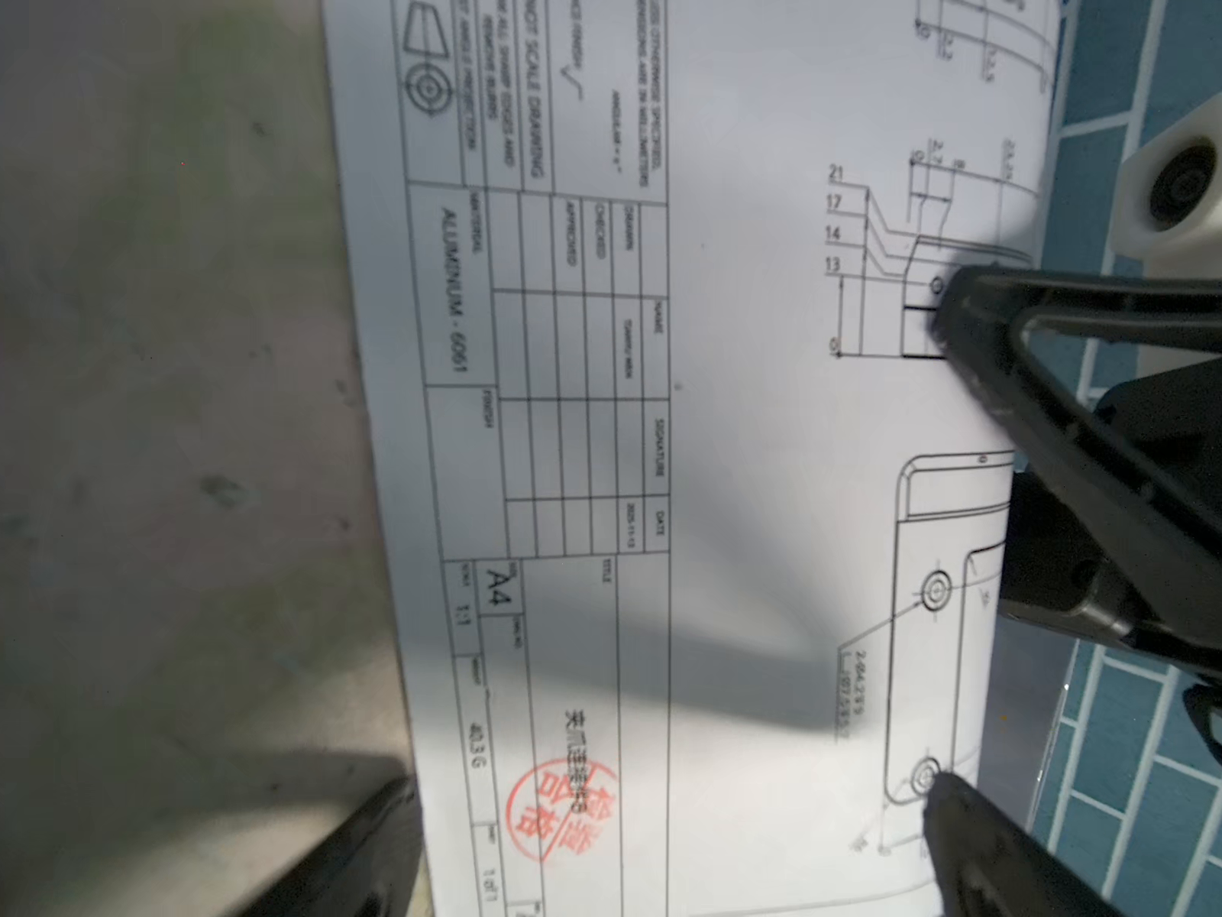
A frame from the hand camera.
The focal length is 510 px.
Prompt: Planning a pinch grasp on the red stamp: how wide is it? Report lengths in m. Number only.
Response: 0.021

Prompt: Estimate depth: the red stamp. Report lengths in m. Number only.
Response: 0.101

